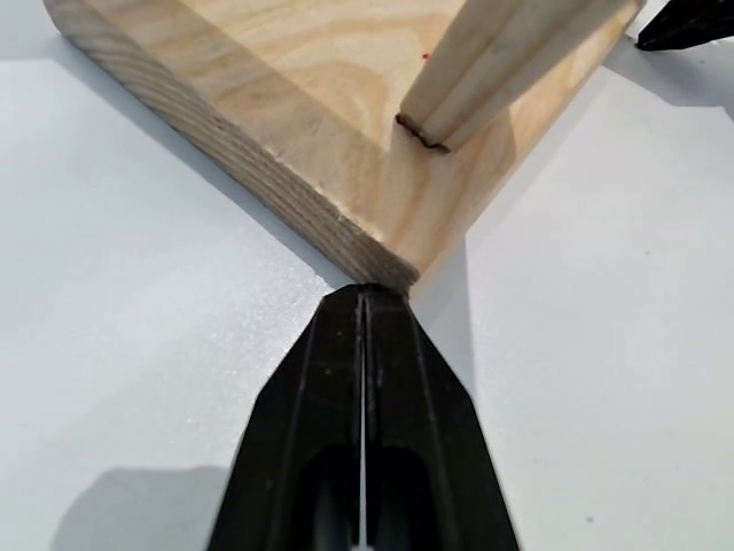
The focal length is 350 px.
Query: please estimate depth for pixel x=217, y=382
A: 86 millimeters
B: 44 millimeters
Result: A
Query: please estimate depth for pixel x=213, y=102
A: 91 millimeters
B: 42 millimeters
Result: A
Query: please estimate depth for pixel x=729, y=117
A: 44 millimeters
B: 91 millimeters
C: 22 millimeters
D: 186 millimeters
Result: D
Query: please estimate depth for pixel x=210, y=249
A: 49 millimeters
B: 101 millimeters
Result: B
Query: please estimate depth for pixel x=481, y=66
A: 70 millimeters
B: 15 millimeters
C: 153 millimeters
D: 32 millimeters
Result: A
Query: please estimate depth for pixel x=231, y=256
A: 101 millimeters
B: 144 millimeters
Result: A
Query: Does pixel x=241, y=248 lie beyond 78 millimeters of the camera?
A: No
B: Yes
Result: B
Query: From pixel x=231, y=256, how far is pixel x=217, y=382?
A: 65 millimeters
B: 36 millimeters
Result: B
